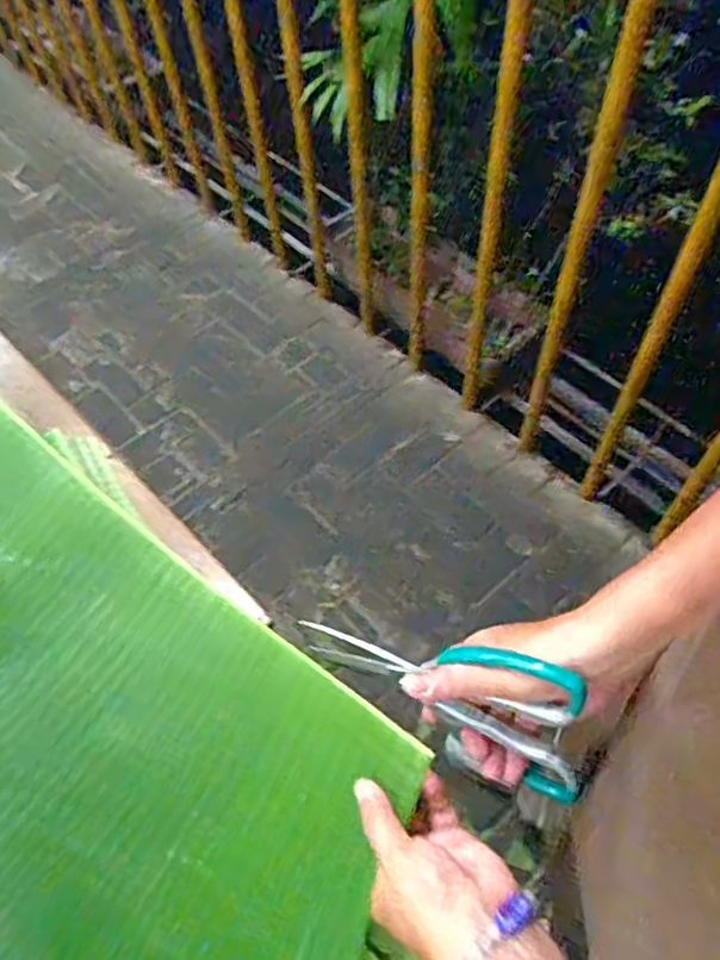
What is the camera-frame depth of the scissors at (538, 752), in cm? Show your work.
Opposite edges: (299, 620), (577, 796)
Physical size parallel to the image plane ~ 21.9 cm
Size in pixels = sqrt((577 - 299)**2 + (796 - 620)**2) = 329 px
Focal length ~ 690 px
Depth = focal length * physical size / size in pixels = 690 * 21.9 / 329 = 45.9 cm
